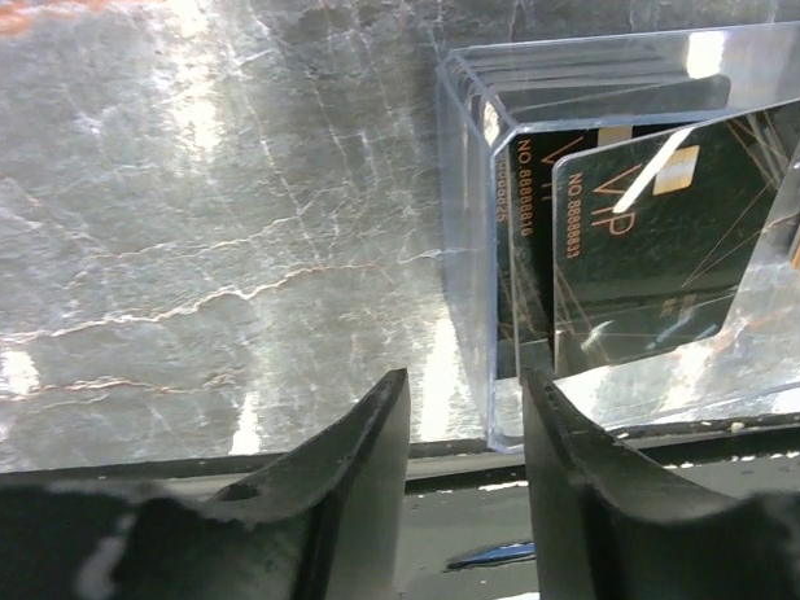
distance camera the black card near (664, 197)
(Unit: cm) Just the number. 12
Which side would I find the black card near (664, 197) on relative to my fingers, left or right? right
